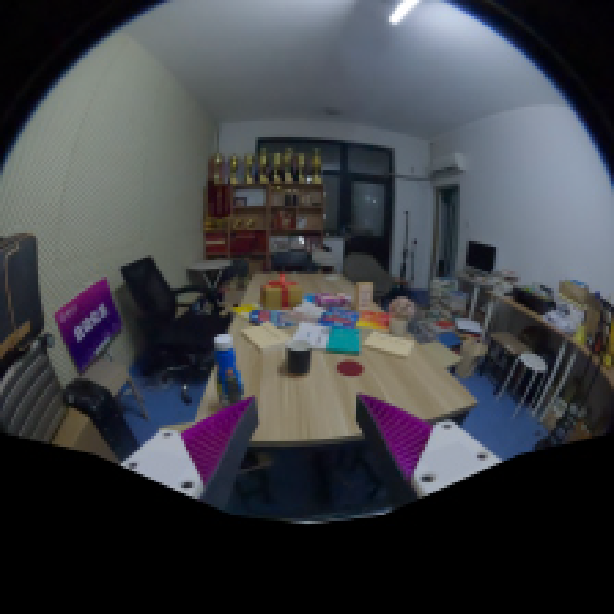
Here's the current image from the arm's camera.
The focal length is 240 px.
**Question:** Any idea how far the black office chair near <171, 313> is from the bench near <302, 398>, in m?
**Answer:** 1.643 m

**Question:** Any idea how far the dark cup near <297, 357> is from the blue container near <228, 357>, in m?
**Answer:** 0.258 m

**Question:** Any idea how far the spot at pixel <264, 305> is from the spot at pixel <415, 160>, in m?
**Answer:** 4.225 m

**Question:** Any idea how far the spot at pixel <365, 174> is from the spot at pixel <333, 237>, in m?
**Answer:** 1.321 m

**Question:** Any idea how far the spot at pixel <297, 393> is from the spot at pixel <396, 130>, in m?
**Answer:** 4.597 m

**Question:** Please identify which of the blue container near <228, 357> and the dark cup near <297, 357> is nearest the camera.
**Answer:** The blue container

